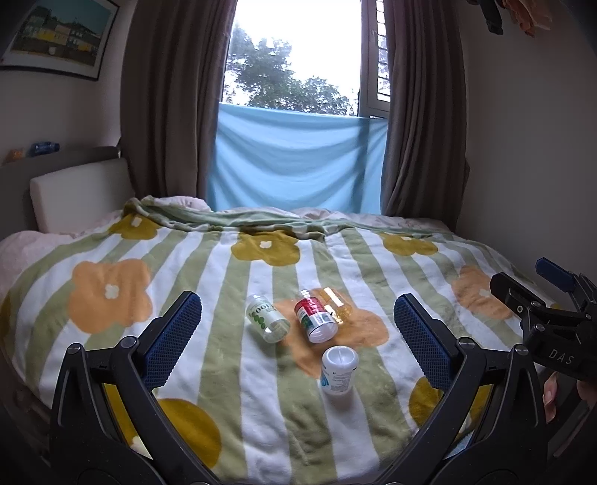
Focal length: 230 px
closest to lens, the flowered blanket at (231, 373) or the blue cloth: flowered blanket
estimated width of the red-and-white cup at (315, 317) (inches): 2.4
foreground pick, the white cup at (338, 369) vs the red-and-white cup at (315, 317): white cup
